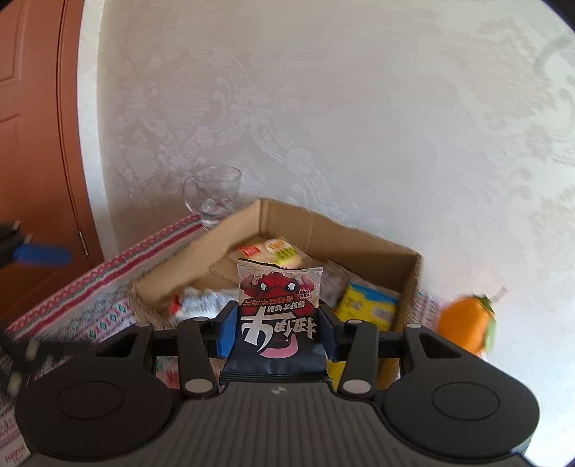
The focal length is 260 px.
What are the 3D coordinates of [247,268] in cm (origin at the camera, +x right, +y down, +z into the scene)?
(-1.9, 1.4, 16.5)

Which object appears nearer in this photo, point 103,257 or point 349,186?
point 349,186

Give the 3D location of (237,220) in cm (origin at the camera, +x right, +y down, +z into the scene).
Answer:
(-5.9, -3.7, 37.1)

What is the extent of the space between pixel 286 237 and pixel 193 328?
13.28 inches

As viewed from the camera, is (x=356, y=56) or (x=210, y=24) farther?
(x=210, y=24)

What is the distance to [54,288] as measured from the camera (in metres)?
0.72

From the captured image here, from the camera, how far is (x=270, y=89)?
36.7 centimetres

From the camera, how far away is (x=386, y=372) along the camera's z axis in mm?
207

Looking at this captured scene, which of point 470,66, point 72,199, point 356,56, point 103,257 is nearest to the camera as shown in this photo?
point 470,66

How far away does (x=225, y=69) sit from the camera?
0.39 m

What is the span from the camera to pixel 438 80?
0.795 feet

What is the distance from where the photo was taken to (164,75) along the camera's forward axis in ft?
1.49

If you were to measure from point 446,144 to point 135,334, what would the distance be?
0.37 meters

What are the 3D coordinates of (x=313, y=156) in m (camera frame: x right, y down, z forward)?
(0.052, -0.135, 0.386)

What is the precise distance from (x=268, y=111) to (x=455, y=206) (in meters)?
0.31

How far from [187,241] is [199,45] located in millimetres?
371

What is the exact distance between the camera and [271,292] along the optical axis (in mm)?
147

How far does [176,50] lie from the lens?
1.344 feet

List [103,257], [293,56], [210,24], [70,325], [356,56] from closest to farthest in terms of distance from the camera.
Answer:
[70,325], [356,56], [293,56], [210,24], [103,257]

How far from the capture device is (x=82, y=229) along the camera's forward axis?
0.78 meters

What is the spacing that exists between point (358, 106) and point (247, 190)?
248mm

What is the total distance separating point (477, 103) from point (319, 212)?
0.29 m

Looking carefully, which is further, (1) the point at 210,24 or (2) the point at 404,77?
(1) the point at 210,24
